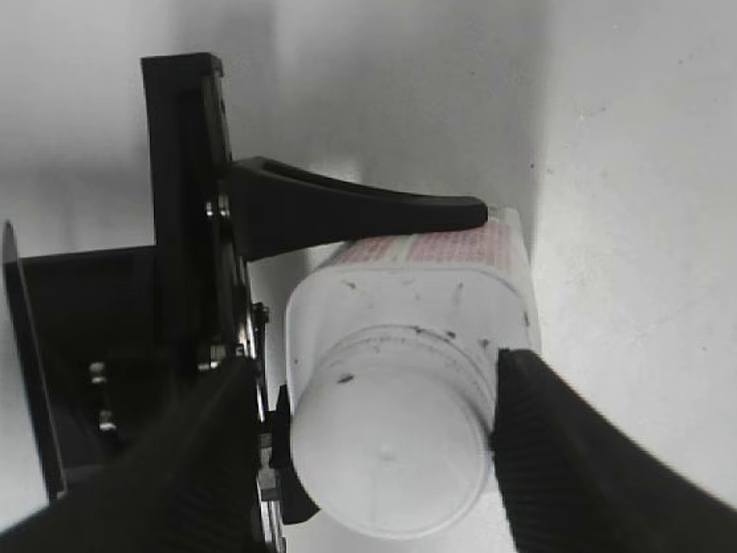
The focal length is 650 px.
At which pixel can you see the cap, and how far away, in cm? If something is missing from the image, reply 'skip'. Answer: (386,452), 12.0 centimeters
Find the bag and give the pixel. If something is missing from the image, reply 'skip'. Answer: skip
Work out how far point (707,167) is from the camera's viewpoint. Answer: Approximately 21.4 centimeters.
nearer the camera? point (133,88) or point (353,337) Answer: Point (353,337).
